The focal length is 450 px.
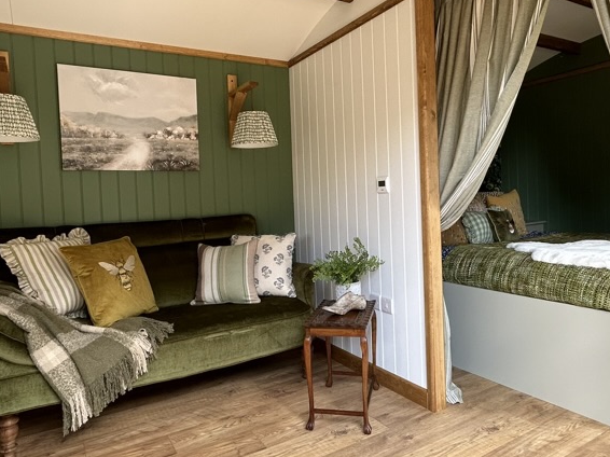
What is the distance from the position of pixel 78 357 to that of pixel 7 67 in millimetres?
1820

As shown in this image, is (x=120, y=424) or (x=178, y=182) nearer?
(x=120, y=424)

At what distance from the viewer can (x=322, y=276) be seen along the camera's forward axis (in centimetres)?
277

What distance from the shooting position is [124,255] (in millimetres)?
2828

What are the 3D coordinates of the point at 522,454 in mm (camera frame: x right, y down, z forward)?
(1003, 1037, 2110)

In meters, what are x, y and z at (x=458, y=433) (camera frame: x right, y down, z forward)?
(0.78, 1.04, 2.32)

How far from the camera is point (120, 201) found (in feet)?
10.7

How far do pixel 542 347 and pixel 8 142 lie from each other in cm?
335

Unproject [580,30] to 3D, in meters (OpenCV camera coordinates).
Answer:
(2.69, -1.94, 4.30)

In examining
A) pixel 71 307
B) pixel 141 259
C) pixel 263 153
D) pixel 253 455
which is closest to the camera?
pixel 253 455

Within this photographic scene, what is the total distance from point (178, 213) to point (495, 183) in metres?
3.61

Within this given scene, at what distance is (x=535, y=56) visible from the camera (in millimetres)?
4877

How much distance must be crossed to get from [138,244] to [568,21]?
4213 mm

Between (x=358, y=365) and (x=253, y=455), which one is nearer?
(x=253, y=455)

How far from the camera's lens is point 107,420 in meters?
2.62

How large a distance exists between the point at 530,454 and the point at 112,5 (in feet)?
11.4

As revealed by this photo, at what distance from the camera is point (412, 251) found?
8.70 feet

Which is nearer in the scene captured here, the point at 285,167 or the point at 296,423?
the point at 296,423

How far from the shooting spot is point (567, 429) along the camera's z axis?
2306 millimetres

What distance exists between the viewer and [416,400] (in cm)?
267

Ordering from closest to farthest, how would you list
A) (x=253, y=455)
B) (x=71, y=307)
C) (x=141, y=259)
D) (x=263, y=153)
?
(x=253, y=455)
(x=71, y=307)
(x=141, y=259)
(x=263, y=153)

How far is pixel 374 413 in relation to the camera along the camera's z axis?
2580 millimetres

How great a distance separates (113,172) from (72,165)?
0.27 m
